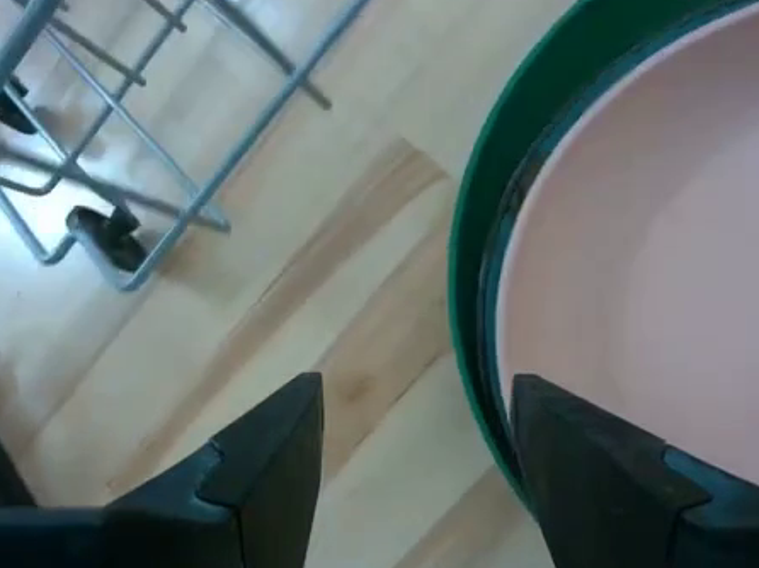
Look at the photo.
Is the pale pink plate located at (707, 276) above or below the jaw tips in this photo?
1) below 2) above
2)
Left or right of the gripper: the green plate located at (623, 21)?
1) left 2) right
2)
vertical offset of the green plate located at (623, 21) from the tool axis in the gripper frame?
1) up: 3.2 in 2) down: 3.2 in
1)
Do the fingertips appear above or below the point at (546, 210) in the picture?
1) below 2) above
1)
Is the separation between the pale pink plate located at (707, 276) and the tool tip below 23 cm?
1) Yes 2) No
1)
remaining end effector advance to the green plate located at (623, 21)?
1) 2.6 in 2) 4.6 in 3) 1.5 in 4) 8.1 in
2)
